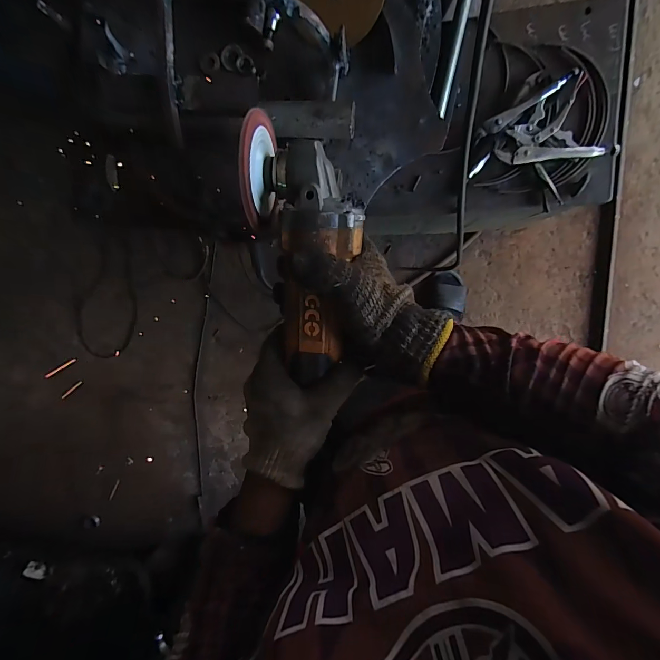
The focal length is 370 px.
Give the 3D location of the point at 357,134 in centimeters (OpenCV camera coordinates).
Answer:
(2.9, -20.8, 39.2)

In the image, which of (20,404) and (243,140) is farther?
(20,404)

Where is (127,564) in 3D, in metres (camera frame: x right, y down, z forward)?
(-0.719, 0.833, 1.310)

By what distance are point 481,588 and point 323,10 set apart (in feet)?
1.64

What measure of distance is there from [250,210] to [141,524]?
148.8cm

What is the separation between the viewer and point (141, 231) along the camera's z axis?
124.6 cm

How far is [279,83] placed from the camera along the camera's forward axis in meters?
0.40

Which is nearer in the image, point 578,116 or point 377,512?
point 377,512

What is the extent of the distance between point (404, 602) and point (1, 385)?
6.168ft

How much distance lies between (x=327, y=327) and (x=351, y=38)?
30.0 centimetres

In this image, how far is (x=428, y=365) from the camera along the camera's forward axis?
305mm

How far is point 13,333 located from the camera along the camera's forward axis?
1.52m

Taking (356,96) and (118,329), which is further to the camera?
(118,329)

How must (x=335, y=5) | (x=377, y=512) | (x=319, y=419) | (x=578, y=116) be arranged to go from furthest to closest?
1. (x=578, y=116)
2. (x=335, y=5)
3. (x=319, y=419)
4. (x=377, y=512)

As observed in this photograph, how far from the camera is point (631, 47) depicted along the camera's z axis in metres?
1.01

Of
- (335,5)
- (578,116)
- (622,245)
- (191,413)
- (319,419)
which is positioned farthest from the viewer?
(191,413)

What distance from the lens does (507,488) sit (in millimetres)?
236

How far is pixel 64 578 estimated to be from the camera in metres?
1.29

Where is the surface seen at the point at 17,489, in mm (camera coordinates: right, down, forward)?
(-1192, 607, 1408)

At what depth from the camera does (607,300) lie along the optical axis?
1116 mm

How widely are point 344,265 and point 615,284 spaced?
3.839 ft

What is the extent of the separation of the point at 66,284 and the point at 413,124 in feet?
5.36

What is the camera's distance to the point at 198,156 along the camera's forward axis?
34.9cm
